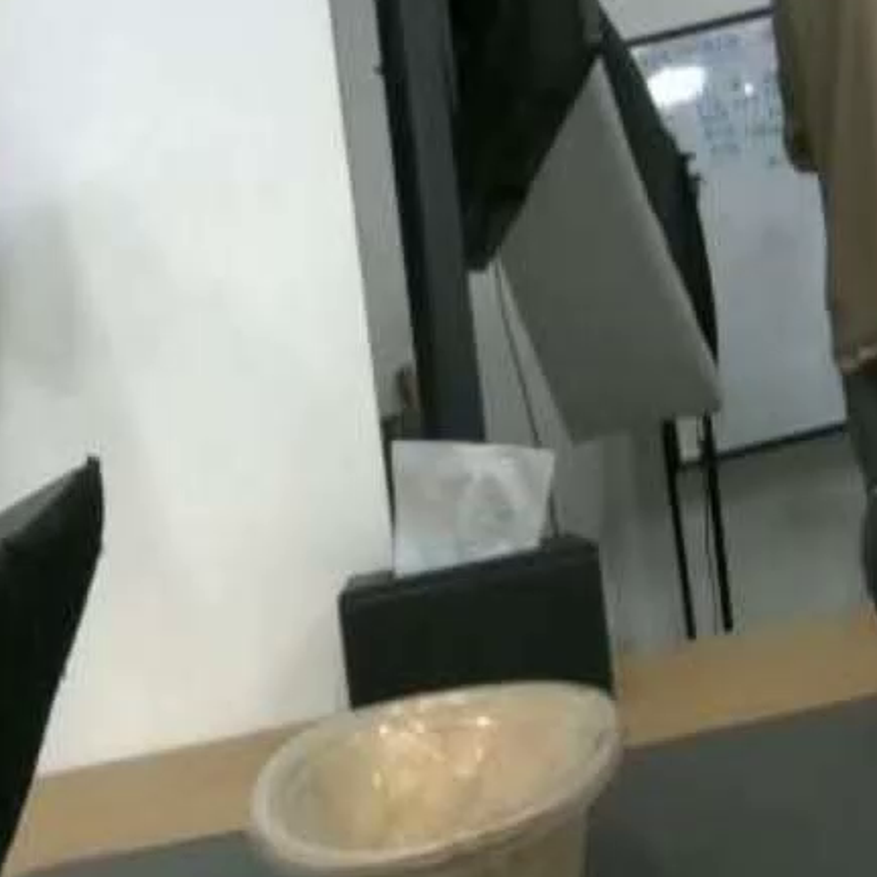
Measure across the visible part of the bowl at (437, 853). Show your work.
True size: about 11.7 cm
Endpoints: (264, 853), (585, 853)
Apparent size = 585 - 264 = 321 px
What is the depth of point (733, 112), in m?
2.806
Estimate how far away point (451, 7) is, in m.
1.132
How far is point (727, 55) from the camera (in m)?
2.802
